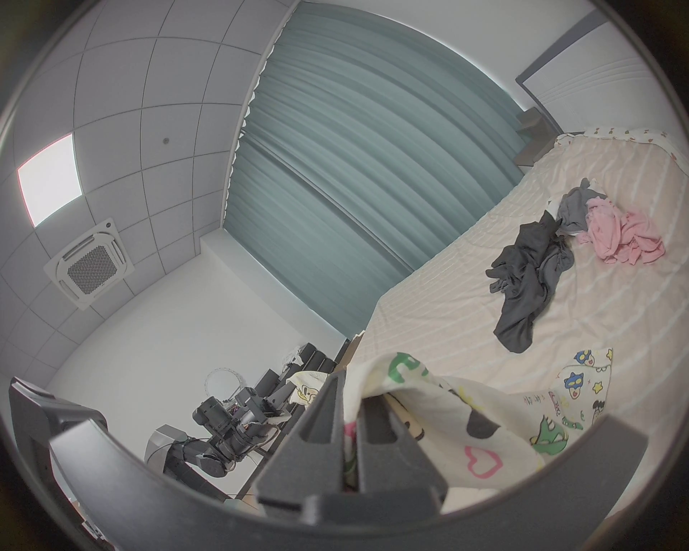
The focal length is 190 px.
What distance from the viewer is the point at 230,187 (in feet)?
7.53

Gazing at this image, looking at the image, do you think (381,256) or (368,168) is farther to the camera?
(381,256)

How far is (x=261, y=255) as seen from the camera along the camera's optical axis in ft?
9.14

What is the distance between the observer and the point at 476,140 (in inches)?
39.49

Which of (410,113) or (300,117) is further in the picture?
(300,117)

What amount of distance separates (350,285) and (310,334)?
3.454 ft

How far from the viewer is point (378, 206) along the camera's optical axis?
5.321 feet

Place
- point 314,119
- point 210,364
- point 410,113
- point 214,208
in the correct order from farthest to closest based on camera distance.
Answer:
1. point 214,208
2. point 210,364
3. point 314,119
4. point 410,113

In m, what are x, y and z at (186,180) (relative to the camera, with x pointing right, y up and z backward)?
(-1.844, 1.112, -1.599)

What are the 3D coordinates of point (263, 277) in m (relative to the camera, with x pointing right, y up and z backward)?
(-1.280, -0.026, -2.805)

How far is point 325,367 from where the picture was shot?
8.219 feet

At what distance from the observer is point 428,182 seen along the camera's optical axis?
52.36 inches

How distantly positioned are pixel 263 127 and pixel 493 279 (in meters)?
2.42

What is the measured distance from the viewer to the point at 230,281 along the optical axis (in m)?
2.69

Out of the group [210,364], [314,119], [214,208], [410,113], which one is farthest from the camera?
[214,208]

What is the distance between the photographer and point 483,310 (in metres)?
0.57

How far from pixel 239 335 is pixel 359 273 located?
6.443 ft

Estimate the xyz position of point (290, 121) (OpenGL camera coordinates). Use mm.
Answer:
(-531, 1530, -1466)

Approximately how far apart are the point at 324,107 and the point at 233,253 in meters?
2.46

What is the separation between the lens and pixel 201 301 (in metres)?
2.38

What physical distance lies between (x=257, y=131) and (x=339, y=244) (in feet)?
5.38

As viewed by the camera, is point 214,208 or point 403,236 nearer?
point 403,236

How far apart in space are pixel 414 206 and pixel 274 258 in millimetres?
2049
